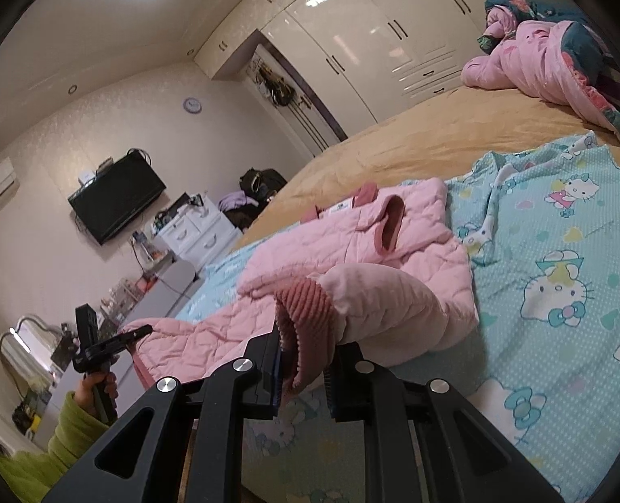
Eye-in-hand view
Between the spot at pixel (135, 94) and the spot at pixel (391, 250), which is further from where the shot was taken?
the spot at pixel (135, 94)
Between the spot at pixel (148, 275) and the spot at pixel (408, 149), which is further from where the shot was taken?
the spot at pixel (148, 275)
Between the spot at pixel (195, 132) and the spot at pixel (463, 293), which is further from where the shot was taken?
the spot at pixel (195, 132)
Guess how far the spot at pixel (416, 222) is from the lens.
0.378 m
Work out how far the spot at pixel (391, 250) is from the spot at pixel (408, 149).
0.604 m
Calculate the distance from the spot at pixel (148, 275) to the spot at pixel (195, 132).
1.625 m
